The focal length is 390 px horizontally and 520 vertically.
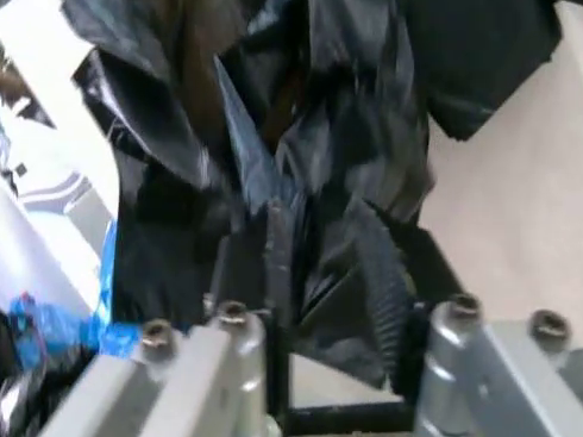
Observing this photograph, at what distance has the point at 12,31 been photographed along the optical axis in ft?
1.68

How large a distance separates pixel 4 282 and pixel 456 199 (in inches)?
41.48

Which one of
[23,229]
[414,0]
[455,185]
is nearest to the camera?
[414,0]

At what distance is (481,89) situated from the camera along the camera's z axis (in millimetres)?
305

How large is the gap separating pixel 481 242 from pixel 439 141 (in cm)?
10.6

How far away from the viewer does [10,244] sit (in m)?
0.97

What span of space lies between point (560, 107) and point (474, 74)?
0.418ft

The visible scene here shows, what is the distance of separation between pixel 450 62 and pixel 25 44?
0.54 meters

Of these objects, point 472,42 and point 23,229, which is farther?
point 23,229

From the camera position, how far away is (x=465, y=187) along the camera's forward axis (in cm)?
43.6

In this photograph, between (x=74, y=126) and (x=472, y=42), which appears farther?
(x=74, y=126)

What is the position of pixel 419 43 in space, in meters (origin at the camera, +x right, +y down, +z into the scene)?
(0.095, -0.098, 0.296)

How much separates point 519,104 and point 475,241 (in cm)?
12.9

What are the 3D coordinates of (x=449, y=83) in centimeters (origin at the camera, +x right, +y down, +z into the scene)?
(12.2, -7.8, 30.8)

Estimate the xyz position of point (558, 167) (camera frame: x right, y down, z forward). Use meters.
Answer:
(0.261, -0.037, 0.390)

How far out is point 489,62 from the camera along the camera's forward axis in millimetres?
297

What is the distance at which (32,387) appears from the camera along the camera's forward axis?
2.120 feet

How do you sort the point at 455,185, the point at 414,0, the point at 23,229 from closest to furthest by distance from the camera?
the point at 414,0
the point at 455,185
the point at 23,229

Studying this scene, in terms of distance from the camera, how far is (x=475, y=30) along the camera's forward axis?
287mm

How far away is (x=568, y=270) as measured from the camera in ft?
1.41

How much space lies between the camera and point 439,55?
298 mm

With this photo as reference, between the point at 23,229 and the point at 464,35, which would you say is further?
the point at 23,229

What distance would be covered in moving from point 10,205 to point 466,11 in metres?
1.13
